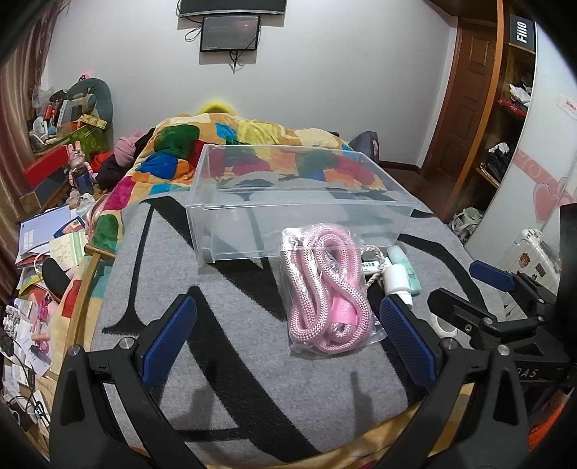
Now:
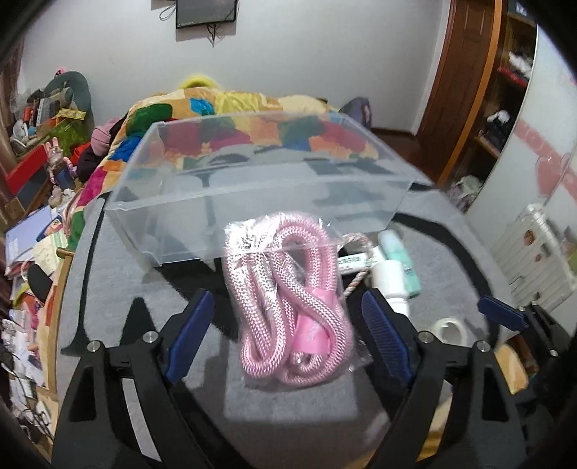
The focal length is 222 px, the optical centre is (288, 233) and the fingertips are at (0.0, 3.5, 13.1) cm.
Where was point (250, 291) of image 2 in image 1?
[300, 277]
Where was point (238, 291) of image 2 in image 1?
[291, 276]
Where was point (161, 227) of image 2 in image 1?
[215, 231]
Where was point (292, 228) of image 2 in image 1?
[330, 235]
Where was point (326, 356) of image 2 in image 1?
[355, 327]
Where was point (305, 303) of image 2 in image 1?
[341, 286]
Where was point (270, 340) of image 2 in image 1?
[315, 313]
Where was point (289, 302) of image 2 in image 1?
[327, 287]
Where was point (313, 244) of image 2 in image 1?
[344, 247]
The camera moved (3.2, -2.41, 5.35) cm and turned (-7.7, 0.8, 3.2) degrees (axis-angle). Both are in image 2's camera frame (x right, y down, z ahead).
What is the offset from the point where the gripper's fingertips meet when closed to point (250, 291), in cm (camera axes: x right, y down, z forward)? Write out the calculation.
In image 1: (300, 277)
Lens distortion: small
Corrected for the turn = (300, 277) rotated by (7.7, -0.8, -3.2) degrees = (298, 246)
Shift in x = 298 - 250 = 48 px
Pixels from centre = 298 - 288 = 10 px
Depth = (focal length * move right - pixels from centre * move ahead) / shift = (222 * 3.2 - 10 * 5.35) / 48 = (710.4 - 53.5) / 48 = 656.9 / 48 = 13.7 cm
Right of the camera = (x - centre x) * depth / focal length = (250 - 288) * 13.7 / 222 = -2.3 cm
Down from the camera = (y - centre y) * depth / focal length = (291 - 233) * 13.7 / 222 = 3.6 cm
Offset = (right, down, depth) - fingertips = (-2.3, 3.6, 13.7) - (0.0, 3.5, 13.1) = (-2.3, 0.1, 0.6) cm
Between the fingers? maybe
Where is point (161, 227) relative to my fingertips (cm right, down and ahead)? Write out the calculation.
In image 1: (215, 231)
Lens distortion: too large to triangulate
Depth: about 14.0 cm
Right of the camera: about -9.0 cm
Down from the camera: about -0.4 cm
Offset = (right, down, depth) - fingertips = (-9.0, -0.4, 14.0) - (0.0, 3.5, 13.1) = (-9.0, -3.9, 0.9) cm
Between the fingers? no
